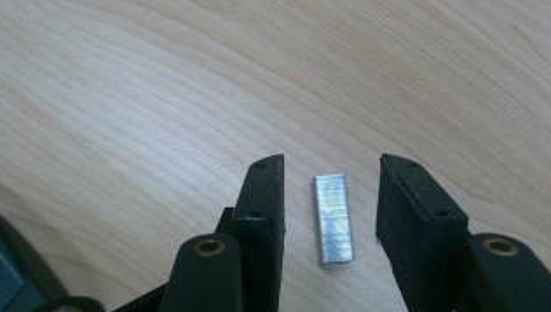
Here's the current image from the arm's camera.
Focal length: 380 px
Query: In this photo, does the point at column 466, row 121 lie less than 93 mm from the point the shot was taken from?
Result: no
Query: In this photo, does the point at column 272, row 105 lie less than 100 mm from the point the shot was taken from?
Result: no
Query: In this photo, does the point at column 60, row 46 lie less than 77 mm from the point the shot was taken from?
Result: no
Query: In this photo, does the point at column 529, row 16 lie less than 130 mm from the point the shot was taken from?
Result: no
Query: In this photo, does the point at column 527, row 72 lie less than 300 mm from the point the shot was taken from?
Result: yes
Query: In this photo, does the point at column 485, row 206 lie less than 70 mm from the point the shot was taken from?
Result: no
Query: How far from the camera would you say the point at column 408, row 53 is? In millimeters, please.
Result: about 183 mm
